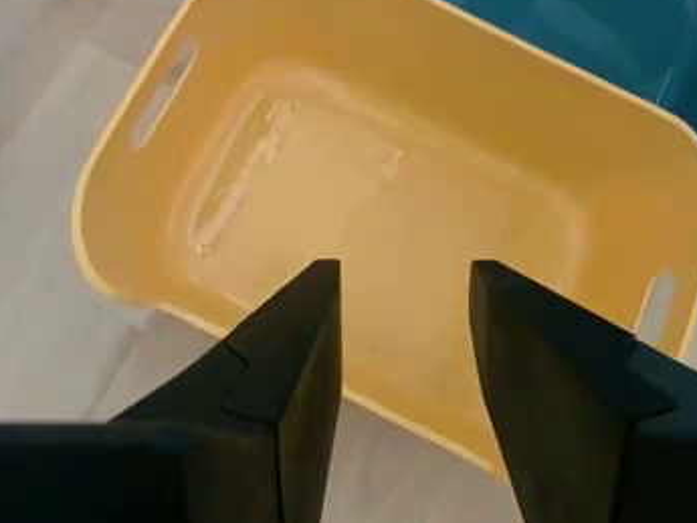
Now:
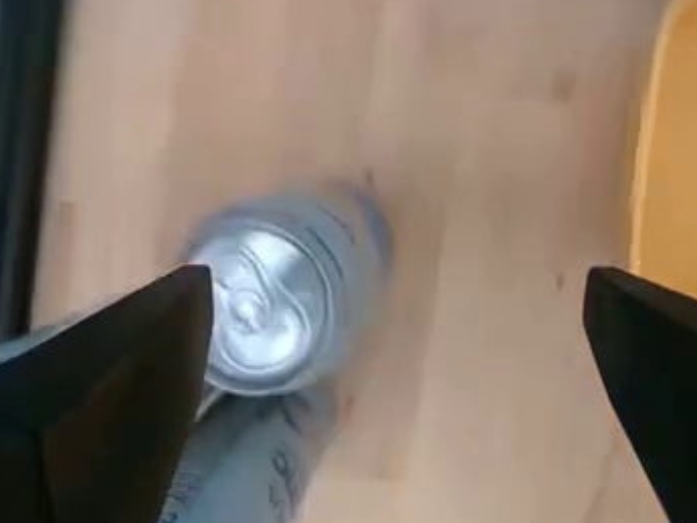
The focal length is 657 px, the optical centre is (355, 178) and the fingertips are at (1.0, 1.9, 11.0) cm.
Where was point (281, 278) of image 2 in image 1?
out of view
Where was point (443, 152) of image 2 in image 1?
[28, 87]
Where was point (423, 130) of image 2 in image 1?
[19, 63]
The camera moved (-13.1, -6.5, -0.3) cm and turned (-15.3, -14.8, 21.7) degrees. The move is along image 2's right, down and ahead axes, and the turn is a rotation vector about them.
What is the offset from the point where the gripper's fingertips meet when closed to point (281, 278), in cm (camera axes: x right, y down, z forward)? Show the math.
Match in image 1: out of view, so can't triangulate
Depth ≈ 19.8 cm
Right of the camera = (x - centre x) × depth / focal length = (281 - 355) × 19.8 / 657 = -2.2 cm
Down from the camera = (y - centre y) × depth / focal length = (278 - 178) × 19.8 / 657 = 3.0 cm
Offset = (right, down, depth) - fingertips = (-2.2, 3.0, 19.8) - (1.0, 1.9, 11.0) = (-3.2, 1.1, 8.8) cm
If I closed now, would that point be between the fingertips? no
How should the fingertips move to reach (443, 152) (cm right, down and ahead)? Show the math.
Match in image 1: (28, 87)
Lens distortion: small
Without the rotation = (28, 87) rotated by (15.3, 14.8, -21.7) degrees = (165, 13)
Shift in x = 165 - 443 = -278 px
Pixels from centre = 165 - 355 = -190 px
Depth = (focal length × move right - pixels from centre × move ahead) / shift = (657 × (-13.1) - (-190) × (-0.3)) / (-278) = (-8606.7 - 57) / (-278) = -8663.7 / (-278) = 31.2 cm
Right of the camera = (x - centre x) × depth / focal length = (443 - 355) × 31.2 / 657 = 4.2 cm
Down from the camera = (y - centre y) × depth / focal length = (152 - 178) × 31.2 / 657 = -1.2 cm
Offset = (right, down, depth) - fingertips = (4.2, -1.2, 31.2) - (1.0, 1.9, 11.0) = (3.2, -3.1, 20.2) cm
If I closed now, would that point be between the fingertips? no
